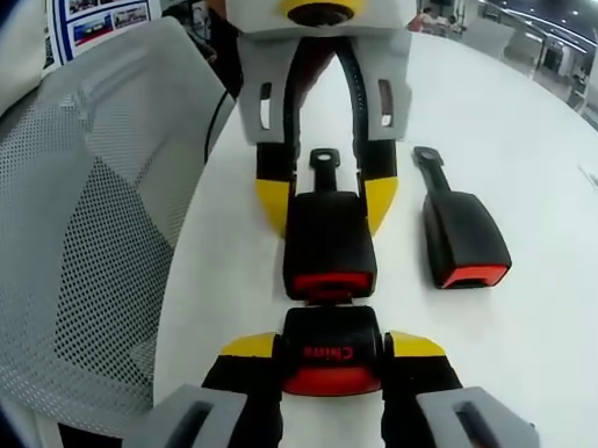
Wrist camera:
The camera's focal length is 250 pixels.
need distance the surface at 211,289 to the surface at 483,360
190 mm
How far off is the surface at 211,289 from whoever took this picture?
160 mm
i need the depth for the surface at 233,158
259 mm
What's the camera depth reading for the surface at 492,324?
119 mm
Is it more than 400 mm from the camera to the surface at 516,195? True or false?
false
Depth reading at the surface at 247,342?
94 mm
